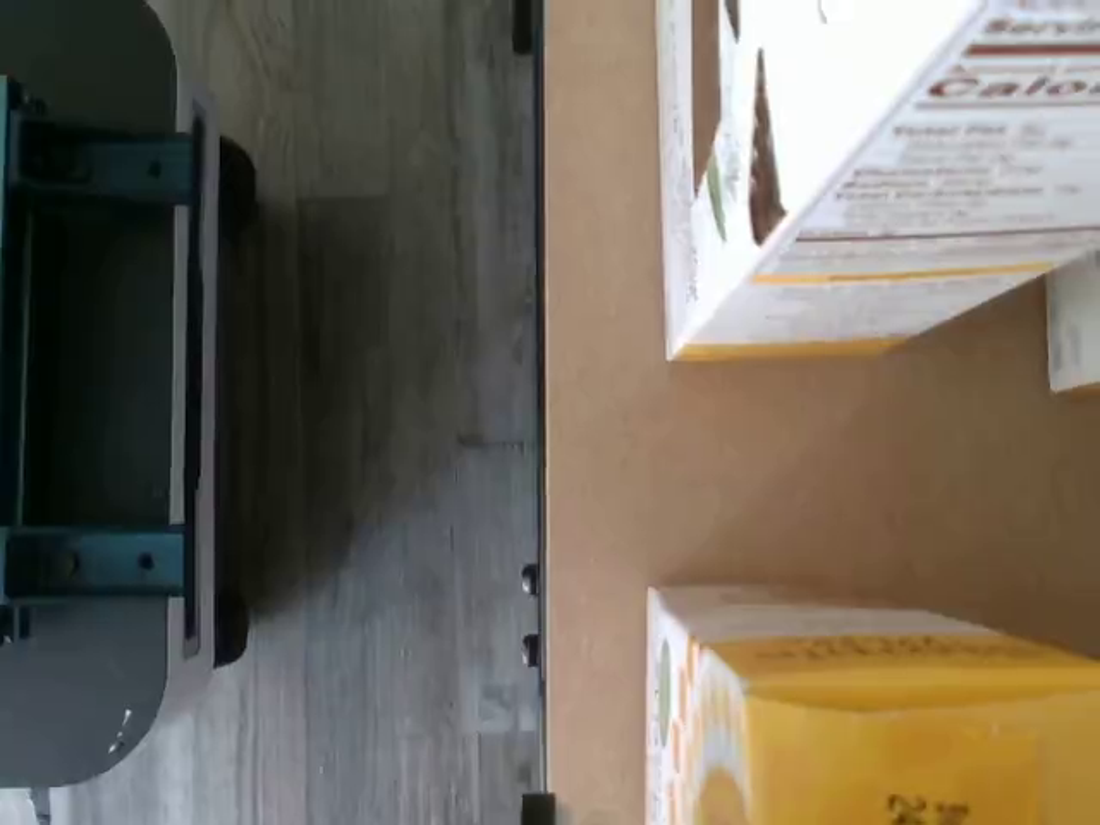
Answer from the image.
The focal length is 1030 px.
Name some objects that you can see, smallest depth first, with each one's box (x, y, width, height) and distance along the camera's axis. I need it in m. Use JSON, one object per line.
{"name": "white food box", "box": [657, 0, 443, 359], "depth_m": 0.111}
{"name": "yellow cardboard box", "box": [646, 588, 454, 237], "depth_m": 0.118}

